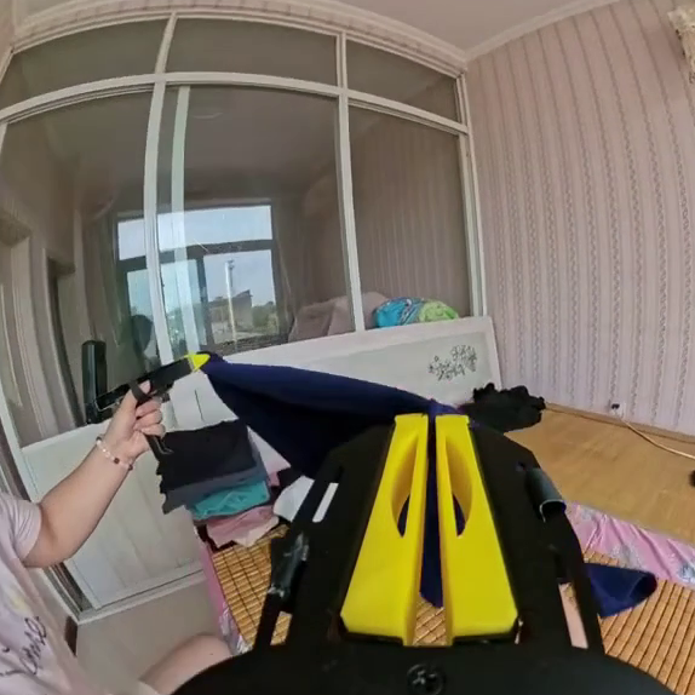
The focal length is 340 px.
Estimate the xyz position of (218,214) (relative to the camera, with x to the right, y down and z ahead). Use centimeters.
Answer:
(-57.6, -58.5, 143.9)

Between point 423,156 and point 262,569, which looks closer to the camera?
point 262,569

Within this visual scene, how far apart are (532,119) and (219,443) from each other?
205.2cm

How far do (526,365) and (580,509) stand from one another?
1.169 m

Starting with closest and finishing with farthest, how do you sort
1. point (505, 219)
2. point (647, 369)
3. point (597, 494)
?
point (597, 494) → point (647, 369) → point (505, 219)

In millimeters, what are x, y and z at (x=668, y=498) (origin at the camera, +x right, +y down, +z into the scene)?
(928, 407, 622)

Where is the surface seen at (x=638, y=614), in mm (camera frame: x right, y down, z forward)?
(540, 498, 346)

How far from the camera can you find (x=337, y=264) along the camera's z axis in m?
1.666

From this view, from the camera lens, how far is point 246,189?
1.480 meters

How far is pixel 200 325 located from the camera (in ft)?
4.622

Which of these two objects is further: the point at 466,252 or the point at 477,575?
the point at 466,252

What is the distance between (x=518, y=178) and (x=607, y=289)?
787 mm

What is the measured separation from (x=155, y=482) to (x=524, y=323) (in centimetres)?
199.2

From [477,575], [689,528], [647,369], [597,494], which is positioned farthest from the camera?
[647,369]

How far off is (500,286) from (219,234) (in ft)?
4.915

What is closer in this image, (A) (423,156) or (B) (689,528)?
(B) (689,528)

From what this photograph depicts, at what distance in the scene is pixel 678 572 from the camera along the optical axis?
388 mm

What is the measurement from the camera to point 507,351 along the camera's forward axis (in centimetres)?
186.8

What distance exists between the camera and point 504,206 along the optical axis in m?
1.740

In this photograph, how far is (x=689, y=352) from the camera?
0.950 meters

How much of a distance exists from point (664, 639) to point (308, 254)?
180.6cm

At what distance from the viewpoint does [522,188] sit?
1.612 metres

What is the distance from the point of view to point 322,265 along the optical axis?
1.644 m
